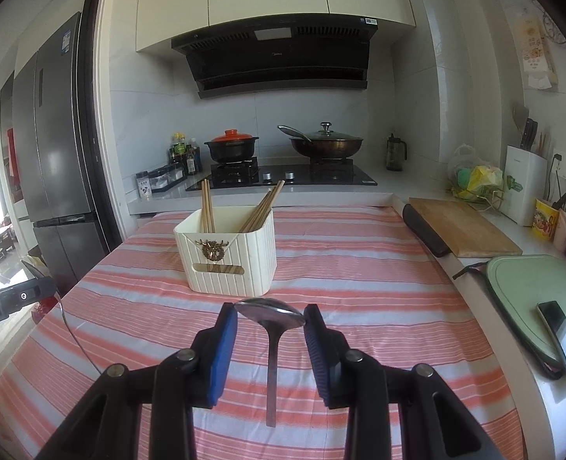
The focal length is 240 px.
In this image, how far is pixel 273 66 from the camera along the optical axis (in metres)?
0.969

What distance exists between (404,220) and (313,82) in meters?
0.843

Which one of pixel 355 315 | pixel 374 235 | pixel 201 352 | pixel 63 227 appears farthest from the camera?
pixel 63 227

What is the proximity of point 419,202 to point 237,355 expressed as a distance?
0.600m

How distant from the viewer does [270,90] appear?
1.146 m

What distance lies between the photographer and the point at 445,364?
0.234 m

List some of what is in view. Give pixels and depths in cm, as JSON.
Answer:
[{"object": "wooden chopping board", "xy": [465, 227], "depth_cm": 44.2}, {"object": "lidded wok", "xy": [326, 141], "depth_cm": 86.8}, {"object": "red lid", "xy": [232, 135], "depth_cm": 98.9}]

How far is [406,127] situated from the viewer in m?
1.008

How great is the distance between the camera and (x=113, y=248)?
86.5 cm

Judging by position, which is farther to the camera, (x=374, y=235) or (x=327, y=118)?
(x=327, y=118)

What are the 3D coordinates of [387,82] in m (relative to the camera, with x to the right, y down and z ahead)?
(0.590, -0.826, 1.056)

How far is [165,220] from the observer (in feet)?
2.515

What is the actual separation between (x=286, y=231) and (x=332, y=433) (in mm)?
498

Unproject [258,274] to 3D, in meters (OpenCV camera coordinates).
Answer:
(-0.039, 0.072, 0.387)

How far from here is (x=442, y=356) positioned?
246 mm

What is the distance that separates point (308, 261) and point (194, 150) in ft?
3.447

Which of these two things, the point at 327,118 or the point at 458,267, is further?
the point at 327,118

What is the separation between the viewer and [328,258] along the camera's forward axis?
1.616 ft
